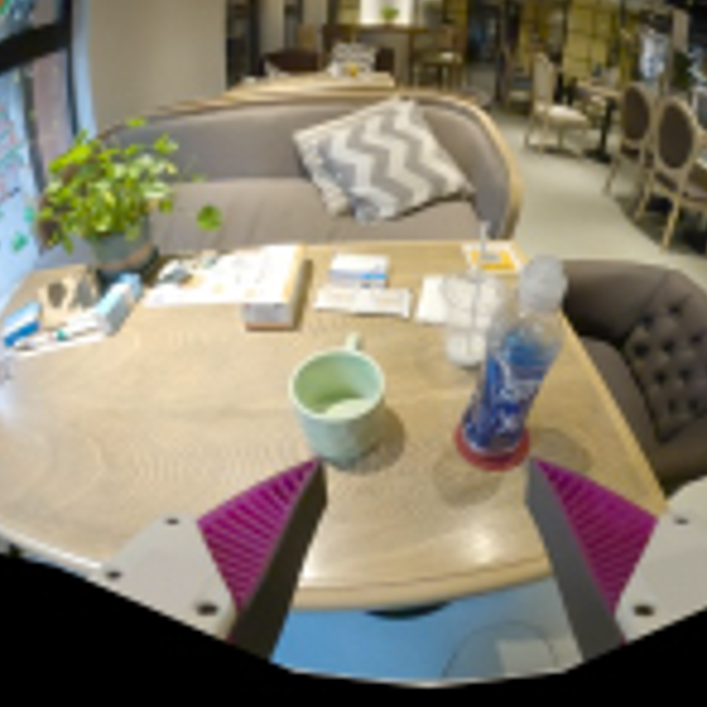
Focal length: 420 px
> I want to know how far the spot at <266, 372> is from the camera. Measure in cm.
56.7 cm
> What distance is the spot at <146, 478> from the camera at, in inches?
17.6 in
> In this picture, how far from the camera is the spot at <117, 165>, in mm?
611 mm
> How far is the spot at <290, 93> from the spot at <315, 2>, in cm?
492.6 cm
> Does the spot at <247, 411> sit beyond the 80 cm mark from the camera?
no
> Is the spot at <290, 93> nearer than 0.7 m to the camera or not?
no
